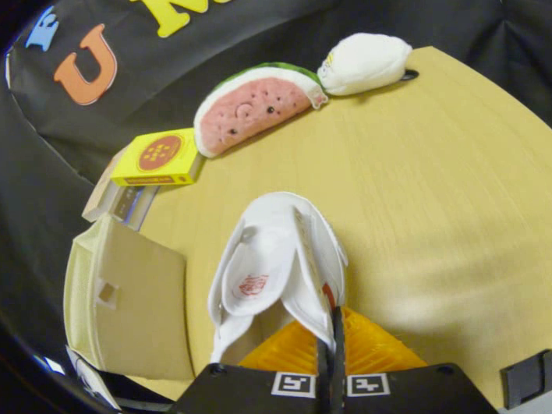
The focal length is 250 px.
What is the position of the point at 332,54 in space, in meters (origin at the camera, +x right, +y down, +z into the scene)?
(0.090, -0.347, 0.401)

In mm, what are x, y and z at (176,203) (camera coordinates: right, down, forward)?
(-231, -6, 546)

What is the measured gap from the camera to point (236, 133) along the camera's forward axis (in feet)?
1.63

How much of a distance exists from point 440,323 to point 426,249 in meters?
0.09

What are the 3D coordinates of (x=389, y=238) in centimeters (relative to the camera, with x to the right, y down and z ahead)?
(11.9, 4.0, 24.7)

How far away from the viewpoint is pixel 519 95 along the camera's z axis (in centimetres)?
48.7

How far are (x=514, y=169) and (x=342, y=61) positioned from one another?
0.36m

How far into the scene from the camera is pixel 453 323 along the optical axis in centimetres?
15.7

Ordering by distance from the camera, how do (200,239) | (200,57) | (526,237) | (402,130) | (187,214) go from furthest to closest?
(200,57), (187,214), (200,239), (402,130), (526,237)

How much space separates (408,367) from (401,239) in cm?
19.3

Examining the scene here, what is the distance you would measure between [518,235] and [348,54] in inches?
16.98

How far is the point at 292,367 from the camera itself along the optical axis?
82 mm

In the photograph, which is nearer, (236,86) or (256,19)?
(236,86)

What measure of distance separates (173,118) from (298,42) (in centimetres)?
48.5

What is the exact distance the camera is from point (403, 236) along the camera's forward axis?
239 mm

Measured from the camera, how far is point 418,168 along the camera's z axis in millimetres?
278

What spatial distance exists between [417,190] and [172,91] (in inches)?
30.56

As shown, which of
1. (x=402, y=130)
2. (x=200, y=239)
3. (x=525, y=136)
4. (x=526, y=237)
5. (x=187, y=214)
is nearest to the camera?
(x=526, y=237)

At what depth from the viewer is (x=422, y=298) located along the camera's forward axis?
0.19 metres

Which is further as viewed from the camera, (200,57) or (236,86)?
(200,57)

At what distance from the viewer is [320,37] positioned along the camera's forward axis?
1.783 feet

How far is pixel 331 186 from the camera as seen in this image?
339 millimetres

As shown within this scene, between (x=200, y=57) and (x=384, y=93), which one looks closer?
(x=384, y=93)
